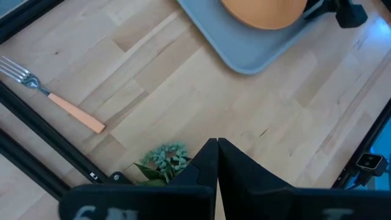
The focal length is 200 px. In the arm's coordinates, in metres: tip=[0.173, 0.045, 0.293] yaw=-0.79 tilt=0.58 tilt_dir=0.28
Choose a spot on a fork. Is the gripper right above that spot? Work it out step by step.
Fork: at (49, 94)
Where the gripper would land: (158, 143)
Error right in the image ≈ -0.194 m
Error up in the image ≈ 0.088 m
Image right, in the arm's axes = (cos(yaw), sin(yaw)) = (cos(-0.79), sin(-0.79)) = (0.704, -0.710)
Image up, in the arm's axes = (-sin(yaw), cos(yaw)) = (0.710, 0.704)
Move = error right × image right + error up × image up = -0.194 × (0.704, -0.710) + 0.088 × (0.710, 0.704) = (-0.074, 0.200) m
Goal = tip + move = (0.173, 0.045) + (-0.074, 0.200) = (0.099, 0.245) m
Length of the move = √((-0.074)² + 0.200²) = 0.213 m
Lined up (within 0.02 m)? 0.213 ≥ 0.02, so no
